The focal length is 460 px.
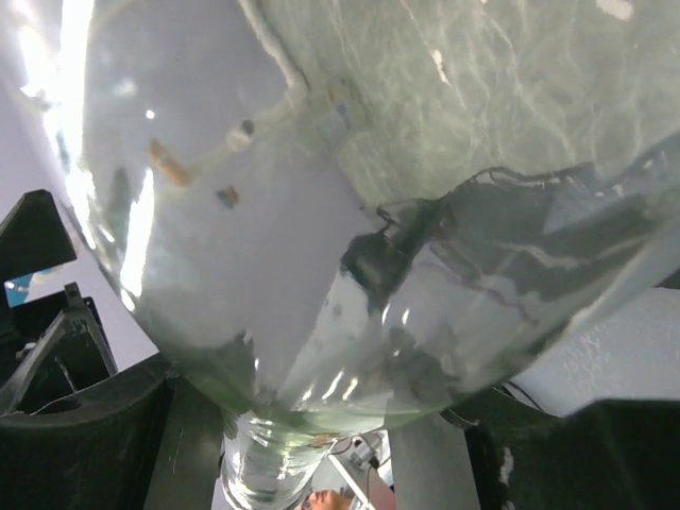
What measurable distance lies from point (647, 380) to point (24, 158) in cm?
97.1

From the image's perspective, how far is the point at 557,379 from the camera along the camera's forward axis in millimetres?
689

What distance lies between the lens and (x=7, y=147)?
77.5cm

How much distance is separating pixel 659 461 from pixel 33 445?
0.043 metres

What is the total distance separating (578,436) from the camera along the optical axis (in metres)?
0.032

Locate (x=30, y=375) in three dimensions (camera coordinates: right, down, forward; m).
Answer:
(-0.175, 0.068, 0.253)

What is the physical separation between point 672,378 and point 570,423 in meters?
0.530

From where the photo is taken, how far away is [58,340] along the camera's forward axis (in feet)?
0.822

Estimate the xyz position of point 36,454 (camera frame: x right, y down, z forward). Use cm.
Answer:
(-2.2, 1.5, 3.3)

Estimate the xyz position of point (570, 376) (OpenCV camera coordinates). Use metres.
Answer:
(0.319, 0.169, 0.645)

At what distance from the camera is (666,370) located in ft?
1.472

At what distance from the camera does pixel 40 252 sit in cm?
31.3

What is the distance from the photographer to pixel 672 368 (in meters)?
0.440

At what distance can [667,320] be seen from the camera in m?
0.397

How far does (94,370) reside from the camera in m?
0.279
